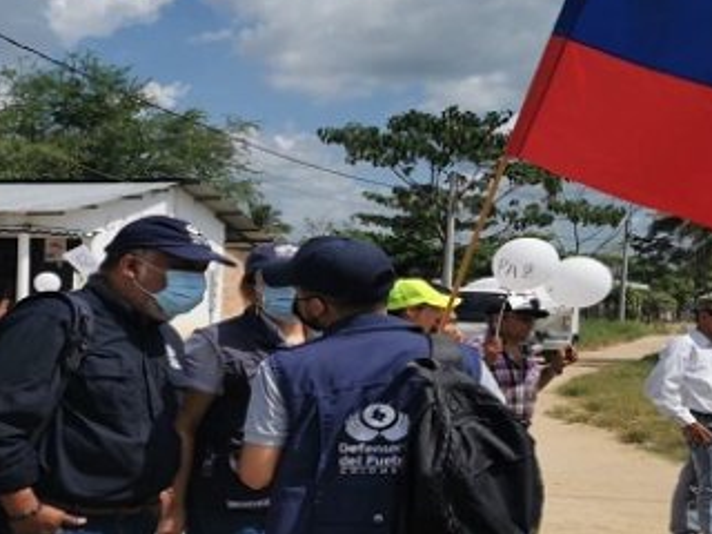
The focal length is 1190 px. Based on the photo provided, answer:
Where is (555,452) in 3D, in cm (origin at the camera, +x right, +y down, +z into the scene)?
(227, 216, 1420)

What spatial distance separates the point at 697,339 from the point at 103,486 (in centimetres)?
537

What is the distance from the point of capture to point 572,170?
12.8 feet

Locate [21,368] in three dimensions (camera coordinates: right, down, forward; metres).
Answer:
(-0.84, 0.25, 2.92)

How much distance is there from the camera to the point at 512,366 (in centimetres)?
730

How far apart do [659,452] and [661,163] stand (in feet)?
35.1

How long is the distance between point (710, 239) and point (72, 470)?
138 feet

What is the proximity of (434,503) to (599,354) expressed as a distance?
1395 inches

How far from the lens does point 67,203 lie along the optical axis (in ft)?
77.6

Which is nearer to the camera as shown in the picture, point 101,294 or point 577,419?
point 101,294

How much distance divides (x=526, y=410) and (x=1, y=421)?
491 cm

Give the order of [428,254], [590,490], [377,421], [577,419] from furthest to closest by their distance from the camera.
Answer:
[428,254] > [577,419] > [590,490] > [377,421]

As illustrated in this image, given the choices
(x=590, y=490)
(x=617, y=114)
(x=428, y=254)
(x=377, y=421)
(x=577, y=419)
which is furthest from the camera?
(x=428, y=254)

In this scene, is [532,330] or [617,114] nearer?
[617,114]

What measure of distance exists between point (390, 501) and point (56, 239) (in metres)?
19.0

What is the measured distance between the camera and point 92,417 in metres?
3.11

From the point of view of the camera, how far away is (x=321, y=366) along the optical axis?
9.75ft

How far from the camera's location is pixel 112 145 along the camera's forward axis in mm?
41210

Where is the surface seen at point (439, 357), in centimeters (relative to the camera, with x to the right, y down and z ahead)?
(21, 24, 316)

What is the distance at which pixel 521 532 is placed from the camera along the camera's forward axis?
294 centimetres

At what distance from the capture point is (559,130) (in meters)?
3.95

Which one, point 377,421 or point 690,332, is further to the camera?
point 690,332

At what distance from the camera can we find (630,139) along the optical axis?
12.9 feet
